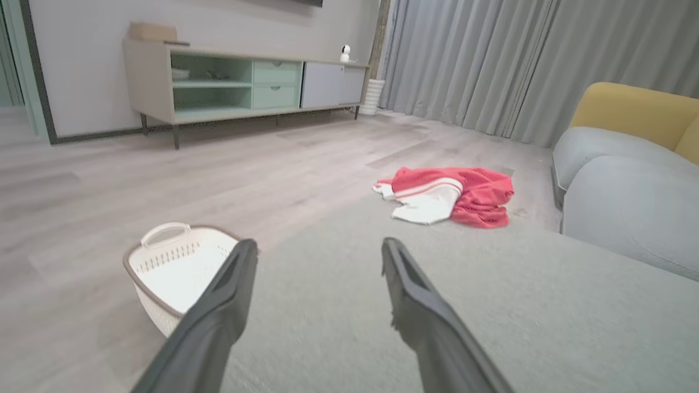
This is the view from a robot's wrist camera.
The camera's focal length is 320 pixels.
Q1. For someone behind the camera facing the same way, is the grey cushion at [651, 213] on their left-hand side?
A1. no

Q2. With the camera held level facing north, which way from centre lies the garment at [459, 193], west or east?
A2. east

